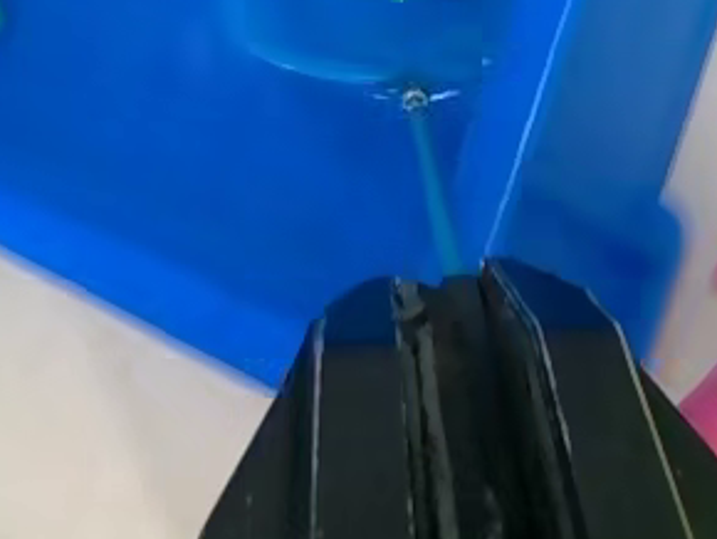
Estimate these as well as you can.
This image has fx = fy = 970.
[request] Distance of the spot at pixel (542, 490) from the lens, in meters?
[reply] About 0.063 m
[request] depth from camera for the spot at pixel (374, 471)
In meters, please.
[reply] About 0.062 m
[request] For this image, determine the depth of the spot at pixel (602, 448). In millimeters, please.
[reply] About 63 mm
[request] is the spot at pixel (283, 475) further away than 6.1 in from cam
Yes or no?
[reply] No
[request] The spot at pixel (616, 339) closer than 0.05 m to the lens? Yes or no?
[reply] No
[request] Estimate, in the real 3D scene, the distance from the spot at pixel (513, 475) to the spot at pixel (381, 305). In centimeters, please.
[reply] About 1.8 cm
